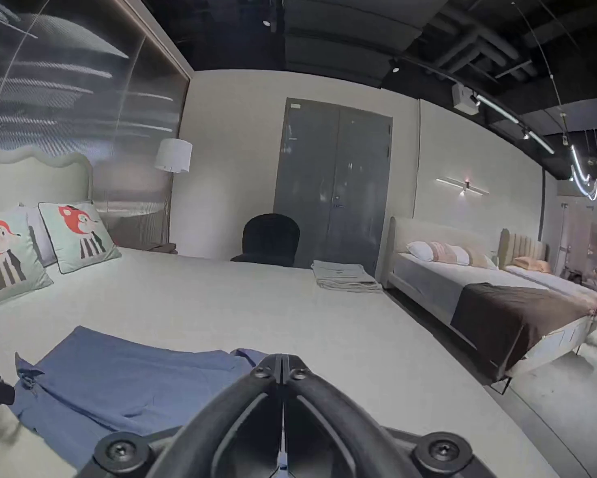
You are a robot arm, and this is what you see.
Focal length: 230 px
Query: distance the surface at column 183, row 228 and the surface at column 103, row 127
Measure in m.
Result: 1.61
Query: depth of the surface at column 147, row 194
Measure in m.
Result: 2.12
Query: Estimate how far from the lens the surface at column 127, row 214 is. Measure in m.
Result: 1.81
Query: Can you tell how far the surface at column 289, row 293 is from the camera in m?
Result: 0.88
Query: If I'm looking through this camera, how far away is the surface at column 414, row 260 in m?
Result: 2.33
Query: From this vantage point, how far off is the surface at column 183, row 228 in m?
Result: 2.68
Query: how far past the surface at column 103, row 127 is the surface at column 221, row 96, depth-wise
Measure in m.
Result: 1.31
